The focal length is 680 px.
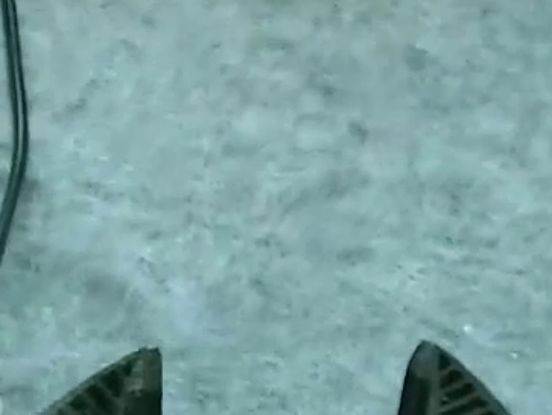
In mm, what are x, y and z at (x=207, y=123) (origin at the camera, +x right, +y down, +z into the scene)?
(-19, -24, 193)

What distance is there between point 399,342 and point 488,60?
8.9 cm

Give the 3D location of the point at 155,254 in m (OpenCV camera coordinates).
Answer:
(-0.031, 0.012, 0.177)

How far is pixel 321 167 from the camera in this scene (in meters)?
0.19

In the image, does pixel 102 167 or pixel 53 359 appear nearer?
pixel 53 359

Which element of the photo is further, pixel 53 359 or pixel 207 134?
pixel 207 134

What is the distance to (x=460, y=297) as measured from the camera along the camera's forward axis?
0.18 meters

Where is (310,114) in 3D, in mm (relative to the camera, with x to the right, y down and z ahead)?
(10, -26, 196)

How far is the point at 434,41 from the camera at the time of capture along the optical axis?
0.678 ft

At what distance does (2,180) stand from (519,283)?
139mm

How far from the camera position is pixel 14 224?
17.8 cm

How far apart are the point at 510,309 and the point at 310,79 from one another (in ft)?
0.27

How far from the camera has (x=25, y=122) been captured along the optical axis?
19.0 cm

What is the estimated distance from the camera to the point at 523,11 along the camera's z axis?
0.680ft

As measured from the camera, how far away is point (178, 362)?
0.17m

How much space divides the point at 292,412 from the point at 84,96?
10.5 cm

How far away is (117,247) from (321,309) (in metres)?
0.06

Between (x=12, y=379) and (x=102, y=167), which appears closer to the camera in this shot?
(x=12, y=379)

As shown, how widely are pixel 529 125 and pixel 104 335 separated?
129 millimetres

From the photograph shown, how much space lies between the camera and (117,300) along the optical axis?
171 millimetres

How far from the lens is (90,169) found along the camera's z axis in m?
0.19
